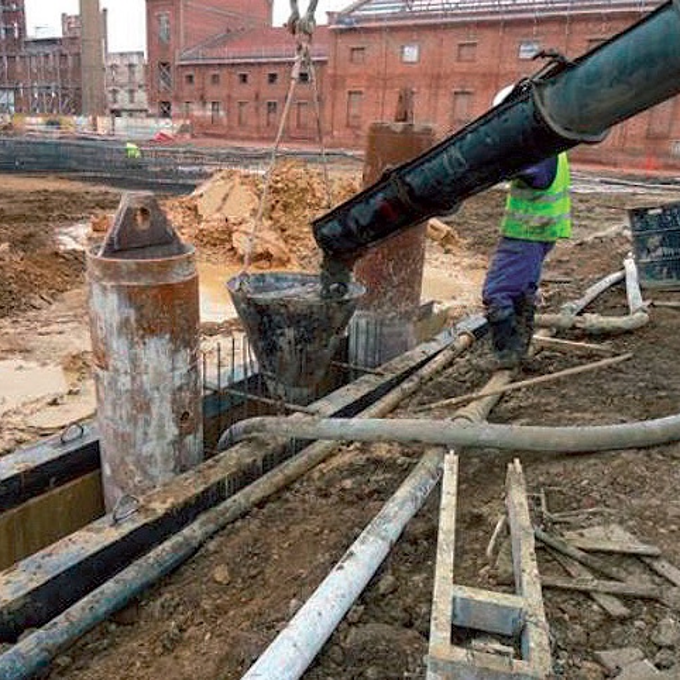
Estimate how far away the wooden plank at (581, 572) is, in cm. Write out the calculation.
Opposite edges: (555, 552), (625, 618)
Physical size ≈ 35.8 cm
Size in pixels = sqrt((625 - 555)^2 + (618 - 552)^2) = 96 px
Focal length ≈ 700 px
Distance from the camera = focal length * physical size / size in pixels = 700 * 35.8 / 96 = 261.0 cm
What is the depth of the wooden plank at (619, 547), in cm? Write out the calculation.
Opposite edges: (569, 542), (660, 551)
Physical size ≈ 37.5 cm
Size in pixels = sqrt((660 - 569)^2 + (551 - 542)^2) = 91 px
Distance from the camera = focal length * physical size / size in pixels = 700 * 37.5 / 91 = 288.5 cm
